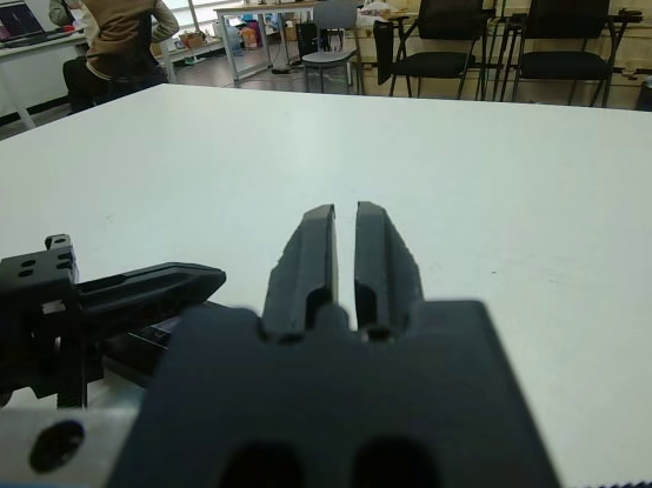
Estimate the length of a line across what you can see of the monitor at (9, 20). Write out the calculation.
Real size: about 25.2 cm
Edge pixels: (6, 2), (14, 39)
Size in the image = sqrt((14 - 6)^2 + (39 - 2)^2) = 38 px
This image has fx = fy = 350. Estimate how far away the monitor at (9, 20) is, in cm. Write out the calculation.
Depth = focal length * real size / size in the image = 350 * 25.2 / 38 = 232.1 cm
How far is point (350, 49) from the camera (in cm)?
273.9
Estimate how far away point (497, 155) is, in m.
0.425
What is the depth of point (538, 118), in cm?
50.5
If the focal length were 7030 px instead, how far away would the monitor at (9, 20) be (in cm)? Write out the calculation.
Depth = focal length * real size / size in the image = 7030 * 25.2 / 38 = 4662.0 cm
